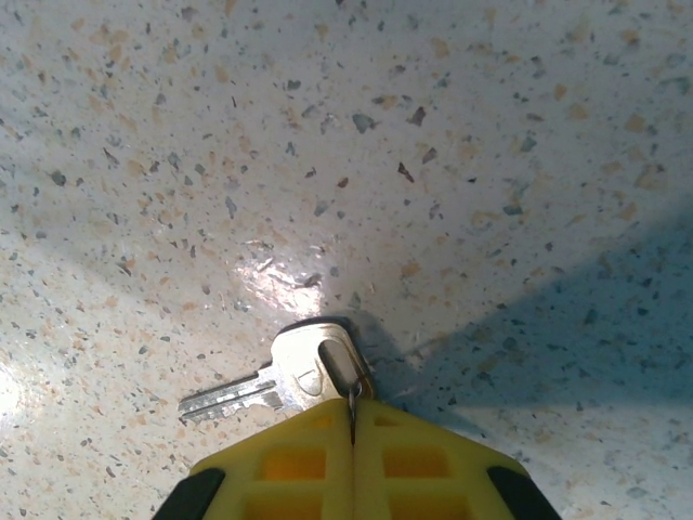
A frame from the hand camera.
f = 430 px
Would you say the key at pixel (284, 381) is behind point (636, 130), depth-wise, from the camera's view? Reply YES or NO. YES
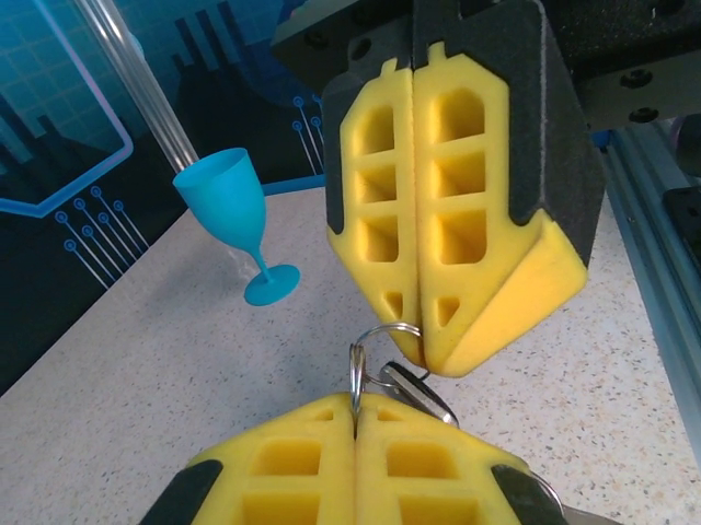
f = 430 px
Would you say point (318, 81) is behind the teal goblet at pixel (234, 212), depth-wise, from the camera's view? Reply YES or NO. NO
